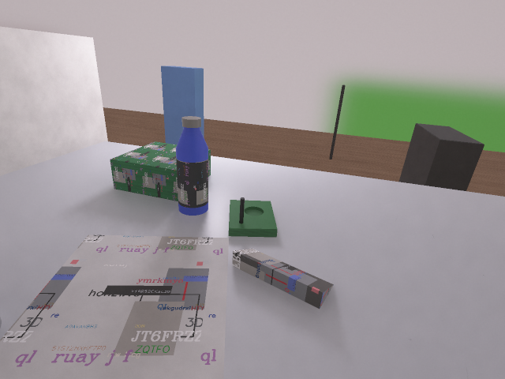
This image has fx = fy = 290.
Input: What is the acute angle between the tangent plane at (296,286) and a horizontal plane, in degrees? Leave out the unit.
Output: 89
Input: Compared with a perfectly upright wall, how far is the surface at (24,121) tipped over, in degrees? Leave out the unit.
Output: 0
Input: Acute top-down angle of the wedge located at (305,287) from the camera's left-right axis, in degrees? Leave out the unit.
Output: 33
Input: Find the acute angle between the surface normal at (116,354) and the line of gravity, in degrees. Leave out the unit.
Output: 0
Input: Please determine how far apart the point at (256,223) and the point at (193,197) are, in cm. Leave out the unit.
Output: 11.7
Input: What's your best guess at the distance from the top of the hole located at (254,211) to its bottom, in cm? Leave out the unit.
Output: 0.6
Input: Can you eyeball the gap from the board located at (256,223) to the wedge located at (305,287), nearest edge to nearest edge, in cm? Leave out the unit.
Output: 3.1
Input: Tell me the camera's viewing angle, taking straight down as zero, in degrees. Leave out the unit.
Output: 66
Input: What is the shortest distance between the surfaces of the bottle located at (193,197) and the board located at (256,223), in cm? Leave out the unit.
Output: 3.9
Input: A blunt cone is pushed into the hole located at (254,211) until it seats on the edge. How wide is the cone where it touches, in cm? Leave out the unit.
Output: 3.4
